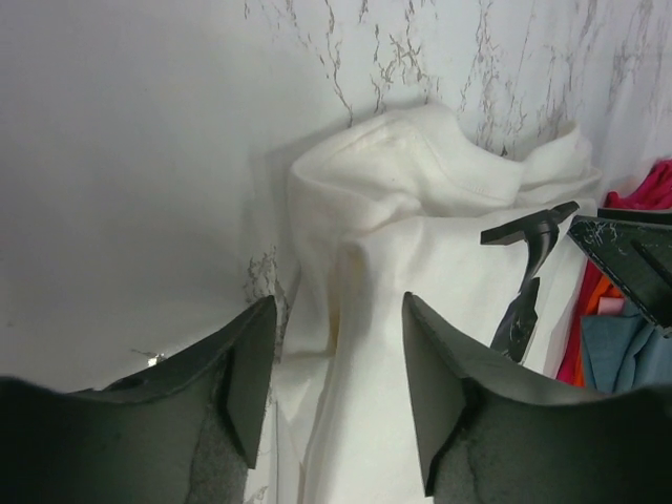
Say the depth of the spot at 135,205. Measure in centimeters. Approximately 11.6 centimeters
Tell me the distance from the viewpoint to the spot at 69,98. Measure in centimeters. Approximately 9.8 centimeters
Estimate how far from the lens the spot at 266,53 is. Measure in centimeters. Approximately 12.7 centimeters
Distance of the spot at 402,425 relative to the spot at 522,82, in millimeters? Approximately 192 millimeters
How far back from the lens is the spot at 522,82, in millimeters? Approximately 227 millimeters
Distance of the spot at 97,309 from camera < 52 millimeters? No
